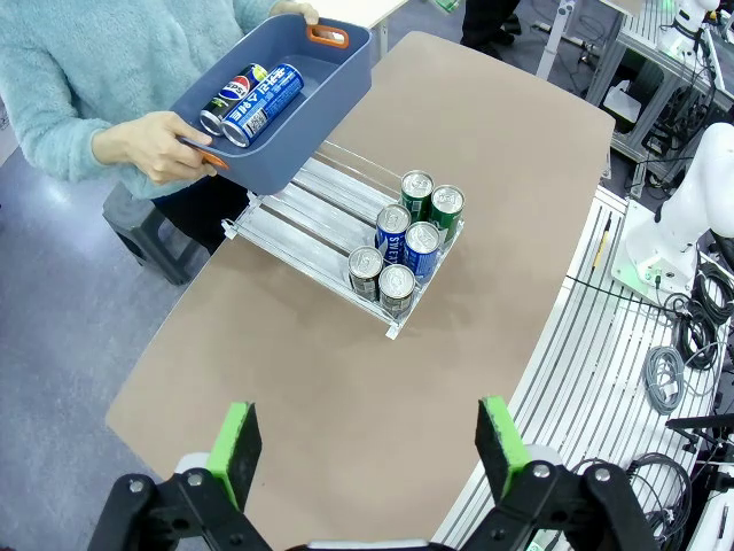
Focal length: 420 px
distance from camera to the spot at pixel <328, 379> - 66 centimeters.
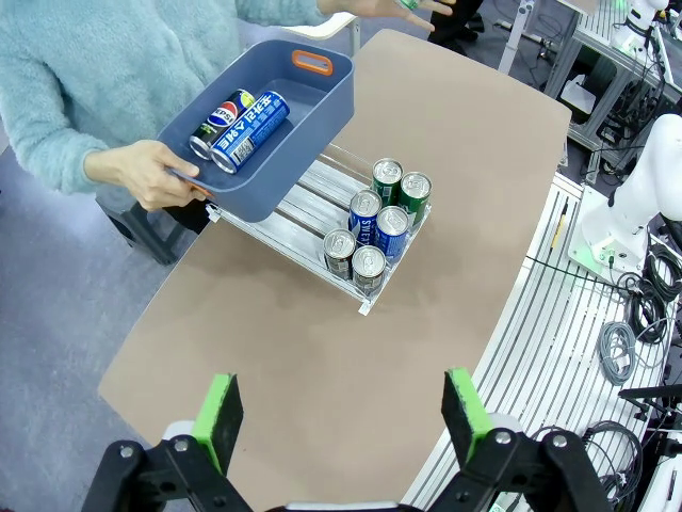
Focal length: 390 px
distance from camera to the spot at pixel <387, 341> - 67 centimeters.
